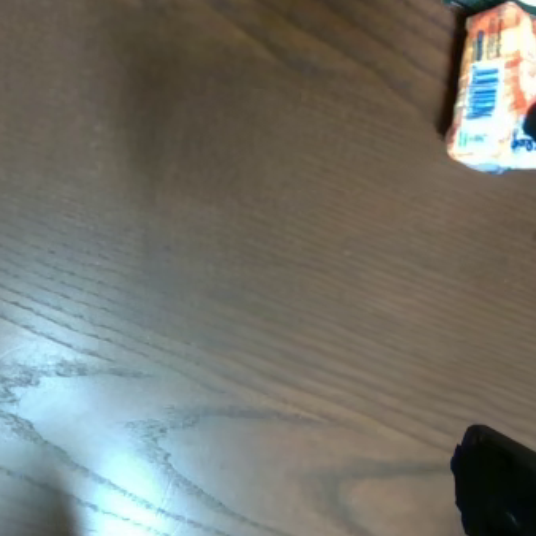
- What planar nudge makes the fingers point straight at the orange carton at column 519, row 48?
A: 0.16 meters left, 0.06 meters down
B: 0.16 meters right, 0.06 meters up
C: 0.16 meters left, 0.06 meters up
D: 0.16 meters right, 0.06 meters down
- B
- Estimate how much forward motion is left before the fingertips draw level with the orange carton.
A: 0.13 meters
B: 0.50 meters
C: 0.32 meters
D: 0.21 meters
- D
